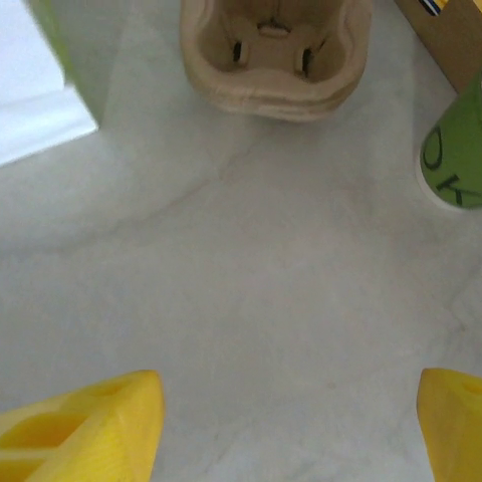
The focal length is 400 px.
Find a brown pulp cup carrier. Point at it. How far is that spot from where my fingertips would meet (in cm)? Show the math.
Where the fingertips would meet: pixel (289, 391), depth ≈ 9.3 cm
Brown pulp cup carrier: pixel (272, 55), depth ≈ 25.9 cm
Forward = object depth - fingertip depth = 25.9 - 9.3 = 16.6 cm
Right of the fingertips ≈ -1.0 cm
Down from the fingertips ≈ -15.8 cm
Distance = √(forward² + right² + down²) = √(16.6² + (-1.0)² + (-15.8)²) = 22.9 cm
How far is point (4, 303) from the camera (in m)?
0.227
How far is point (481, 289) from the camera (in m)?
0.272
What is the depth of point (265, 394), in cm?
23.8
